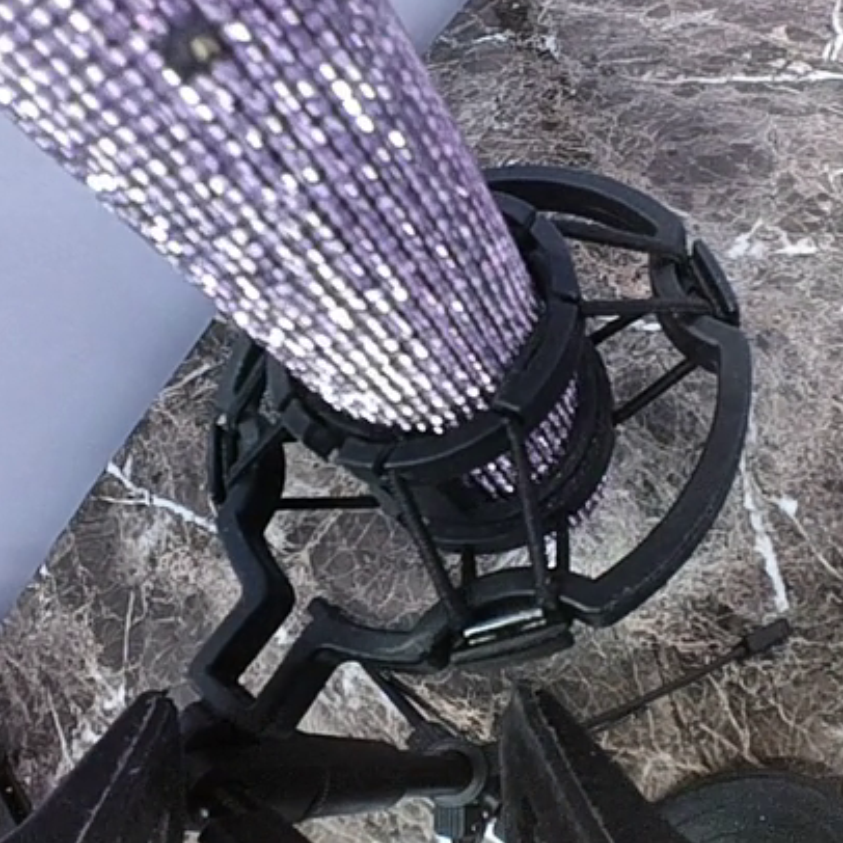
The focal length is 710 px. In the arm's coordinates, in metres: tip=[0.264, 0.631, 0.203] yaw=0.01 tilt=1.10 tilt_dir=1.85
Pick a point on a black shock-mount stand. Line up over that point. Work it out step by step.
Black shock-mount stand: pixel (229, 771)
Going straight down, the gripper lands at: (581, 750)
Error right in the picture ≈ -0.027 m
Error up in the picture ≈ -0.006 m
Picture right, in the arm's axes = (cos(yaw), sin(yaw)) = (cos(0.01), sin(0.01)) = (1.000, 0.010)
Picture up, in the arm's axes = (-sin(yaw), cos(yaw)) = (-0.010, 1.000)
Move = error right × picture right + error up × picture up = -0.027 × (1.000, 0.010) + (-0.006) × (-0.010, 1.000) = (-0.027, -0.006) m
Target = tip + move = (0.264, 0.631) + (-0.027, -0.006) = (0.237, 0.625) m
Length of the move = √((-0.027)² + (-0.006)²) = 0.028 m
Lined up before moving (within 0.02 m)? 0.028 ≥ 0.02, so no
